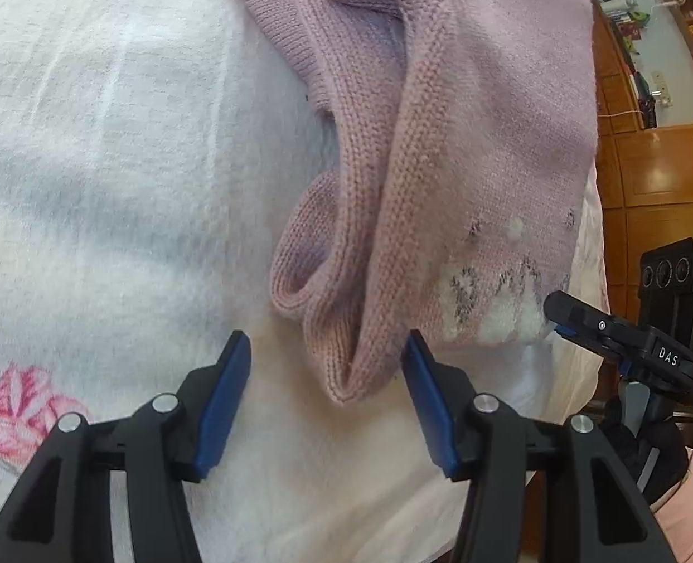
depth from camera for the bed seen at x=75, y=140
No need to be exact. Spell it out. Seven centimetres.
Is the spot at pixel x=394, y=476 farther from the camera than the spot at pixel x=305, y=491, or is it the other way around? The spot at pixel x=394, y=476.
How much more distant from the viewpoint is the spot at pixel x=529, y=371 than the spot at pixel x=372, y=518? No need to be exact. Spell it out. Eleven centimetres.
What's the camera depth reading for the spot at pixel x=293, y=407? No need to be exact. Spell it out. Twelve centimetres.
How far away does the spot at pixel x=67, y=99 sit from the point where this was shot? No need to be exact. Spell it out. Six centimetres.
What distance separates the spot at pixel x=263, y=151 from the camera? No need to be exact. Spell it out. Eleven centimetres.
